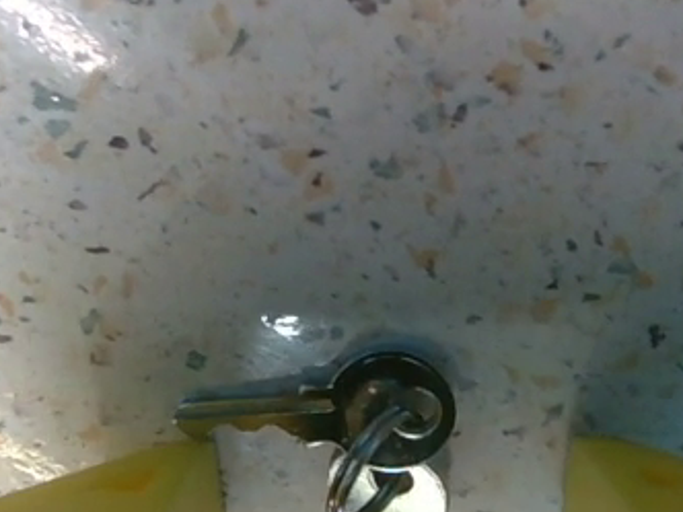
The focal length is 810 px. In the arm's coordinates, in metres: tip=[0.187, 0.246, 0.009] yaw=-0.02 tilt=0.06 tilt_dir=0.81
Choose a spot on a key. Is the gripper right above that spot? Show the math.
Key: pixel (324, 404)
Going straight down, the gripper lands at: (391, 475)
Offset right in the image ≈ -0.007 m
Offset up in the image ≈ 0.012 m
Image right, in the arm's axes = (cos(yaw), sin(yaw)) = (cos(-0.02), sin(-0.02)) = (1.000, -0.020)
Image up, in the arm's axes = (-sin(yaw), cos(yaw)) = (0.020, 1.000)
Move = offset right * image right + offset up * image up = -0.007 * (1.000, -0.020) + 0.012 * (0.020, 1.000) = (-0.007, 0.012) m
Target = tip + move = (0.187, 0.246) + (-0.007, 0.012) = (0.180, 0.258) m
Length of the move = sqrt((-0.007)^2 + 0.012^2) = 0.014 m
Lined up (within 0.02 m)? 0.014 < 0.02, so yes
